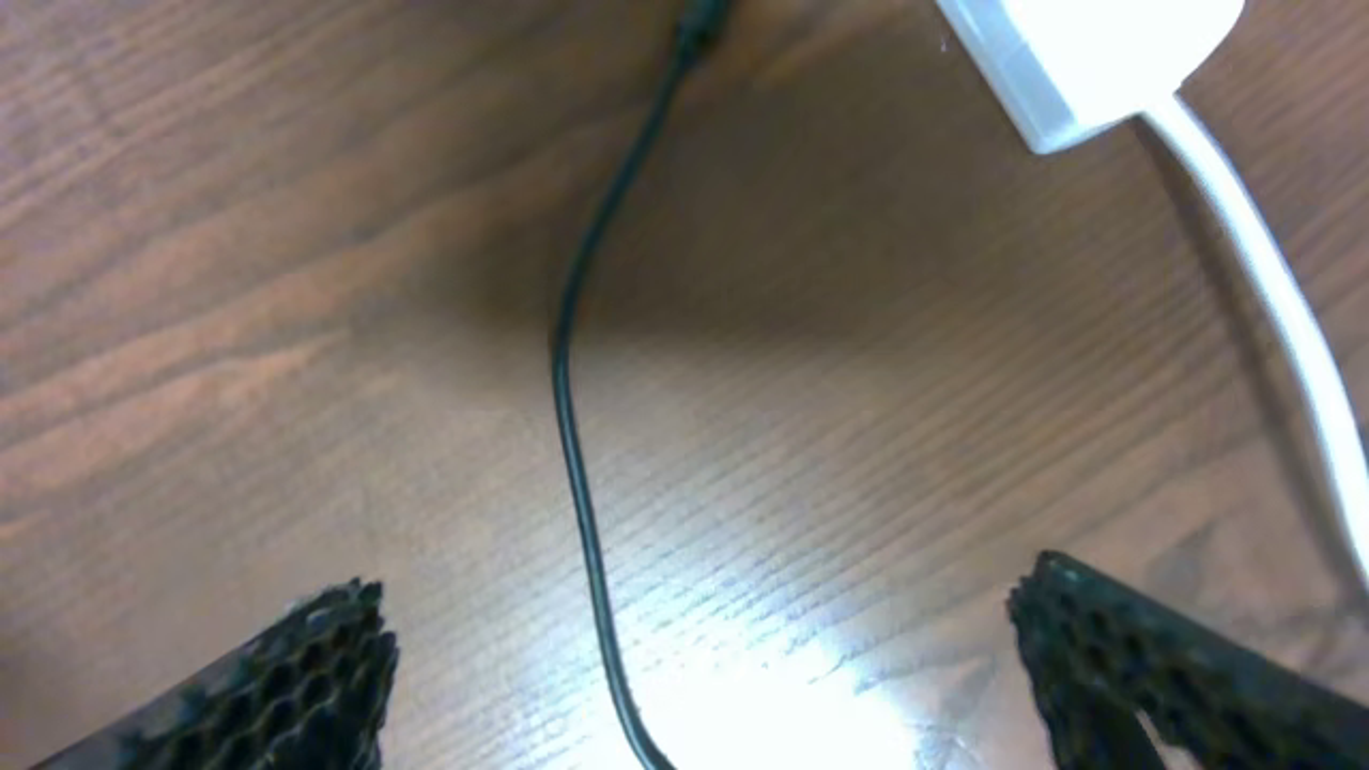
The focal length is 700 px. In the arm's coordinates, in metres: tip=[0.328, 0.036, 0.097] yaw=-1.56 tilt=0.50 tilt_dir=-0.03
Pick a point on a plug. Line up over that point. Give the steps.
Plug: at (1081, 60)
Where the gripper would land: (672, 529)
Offset right in the image ≈ 0.108 m
Offset up in the image ≈ 0.128 m
Image right, in the arm's axes = (cos(yaw), sin(yaw)) = (cos(-1.56), sin(-1.56)) = (0.011, -1.000)
Image up, in the arm's axes = (-sin(yaw), cos(yaw)) = (1.000, 0.011)
Move = offset right × image right + offset up × image up = 0.108 × (0.011, -1.000) + 0.128 × (1.000, 0.011) = (0.129, -0.107) m
Goal = tip + move = (0.328, 0.036) + (0.129, -0.107) = (0.457, -0.071) m
Length of the move = √(0.129² + (-0.107)²) = 0.168 m
Lined up before moving (within 0.02 m)? 0.168 ≥ 0.02, so no
